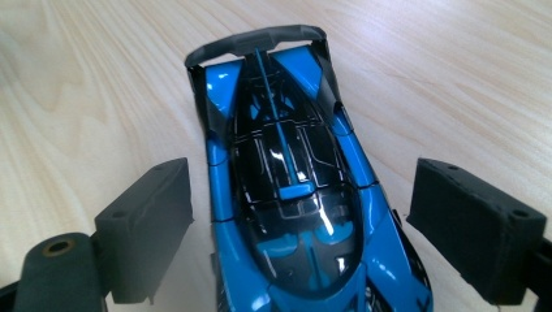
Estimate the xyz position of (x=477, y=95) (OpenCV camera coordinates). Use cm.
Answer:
(10.9, -3.3, 15.2)

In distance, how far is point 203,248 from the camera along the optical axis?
12.1 cm

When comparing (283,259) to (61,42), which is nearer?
(283,259)

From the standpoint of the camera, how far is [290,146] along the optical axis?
0.299ft

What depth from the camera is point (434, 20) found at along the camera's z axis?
7.31 inches

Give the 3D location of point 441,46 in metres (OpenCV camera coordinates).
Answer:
(0.102, -0.067, 0.173)

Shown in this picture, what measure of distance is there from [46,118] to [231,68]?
12.3 centimetres

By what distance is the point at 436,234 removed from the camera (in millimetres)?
83

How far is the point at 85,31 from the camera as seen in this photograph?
0.206 meters

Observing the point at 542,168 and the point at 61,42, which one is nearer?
the point at 542,168

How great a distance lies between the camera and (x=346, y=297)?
73 mm

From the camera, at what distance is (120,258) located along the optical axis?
0.062 meters

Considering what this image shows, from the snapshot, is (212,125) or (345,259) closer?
(345,259)

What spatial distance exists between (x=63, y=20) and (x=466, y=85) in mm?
283

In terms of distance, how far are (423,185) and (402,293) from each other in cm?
3.3

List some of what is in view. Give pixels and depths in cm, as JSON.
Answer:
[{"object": "car", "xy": [290, 195], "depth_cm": 10.0}]

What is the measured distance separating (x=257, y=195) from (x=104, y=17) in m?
0.204

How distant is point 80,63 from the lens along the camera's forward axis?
0.618ft
